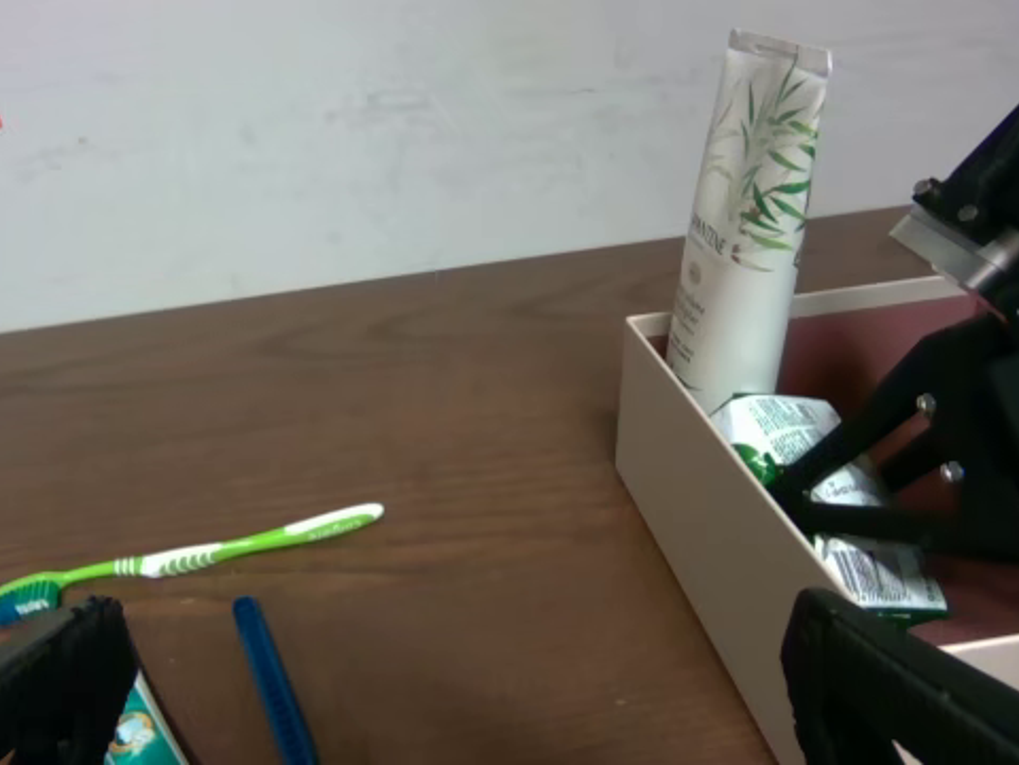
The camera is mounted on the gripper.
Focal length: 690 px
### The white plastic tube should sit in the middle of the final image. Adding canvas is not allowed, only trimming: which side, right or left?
left

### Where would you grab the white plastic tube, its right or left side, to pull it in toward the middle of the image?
left

